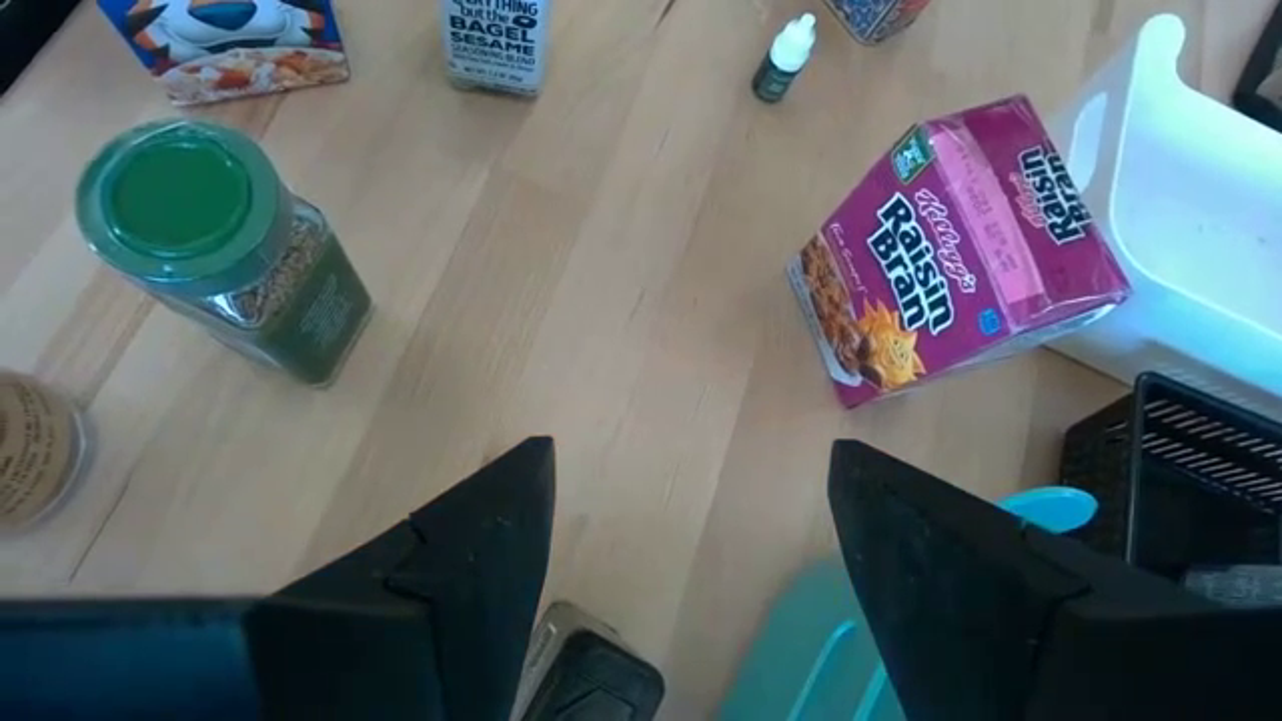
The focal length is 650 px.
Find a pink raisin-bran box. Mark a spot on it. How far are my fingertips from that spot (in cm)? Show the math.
Where the fingertips would meet: at (700, 469), depth: about 10.9 cm
Pink raisin-bran box: at (962, 239), depth: about 19.0 cm
Ahead = object depth - fingertip depth = 19.0 - 10.9 = 8.1 cm
Right of the fingertips: about 8.5 cm
Down from the fingertips: about -5.4 cm
Straight-line distance = sqrt(ahead^2 + right^2 + down^2) = sqrt(8.1^2 + 8.5^2 + (-5.4)^2) = 12.9 cm
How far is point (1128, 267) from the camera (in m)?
0.25
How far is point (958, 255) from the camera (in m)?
0.19
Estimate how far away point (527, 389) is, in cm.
27.0
